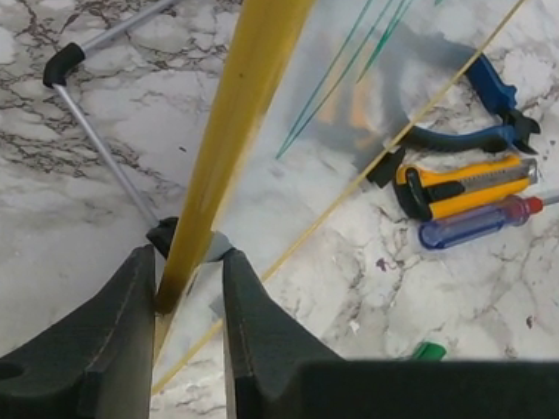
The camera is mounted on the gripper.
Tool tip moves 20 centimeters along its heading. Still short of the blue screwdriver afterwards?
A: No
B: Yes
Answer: A: No
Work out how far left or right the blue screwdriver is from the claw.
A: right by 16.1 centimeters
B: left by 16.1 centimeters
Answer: A: right by 16.1 centimeters
